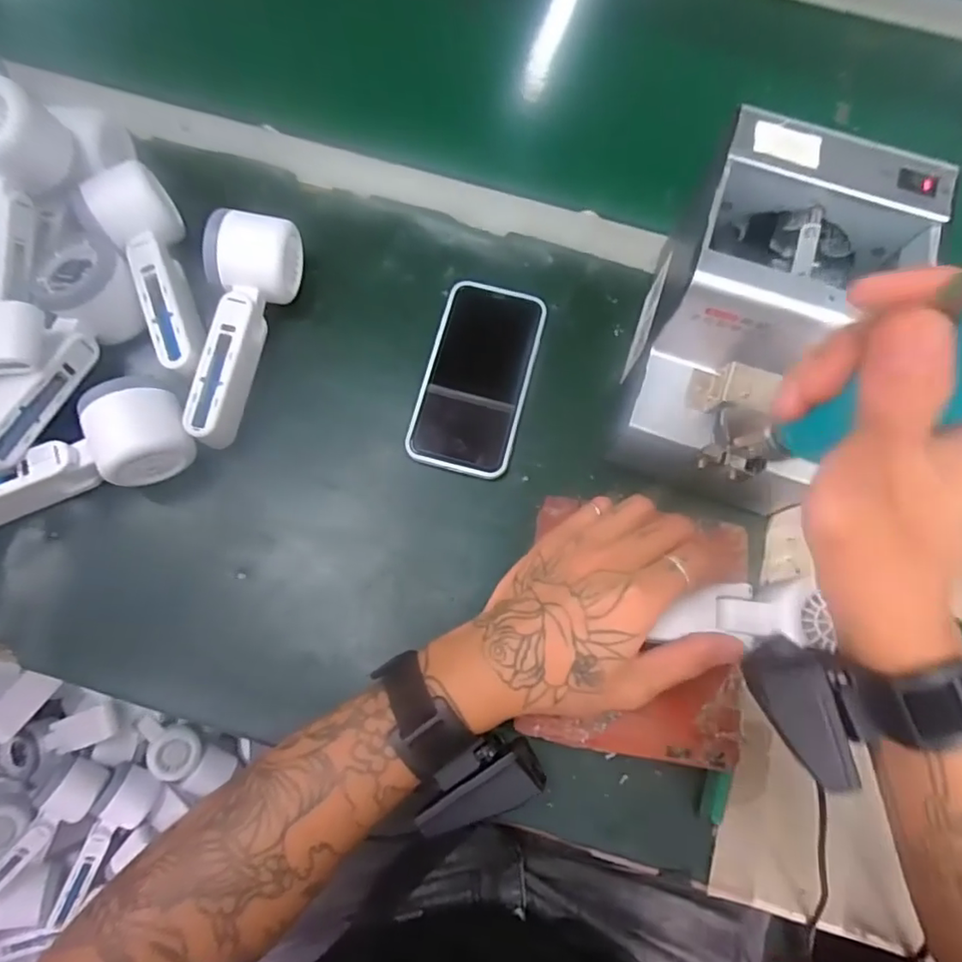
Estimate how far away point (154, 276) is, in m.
0.392
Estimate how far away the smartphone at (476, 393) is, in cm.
43.1
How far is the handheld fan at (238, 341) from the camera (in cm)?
40.9
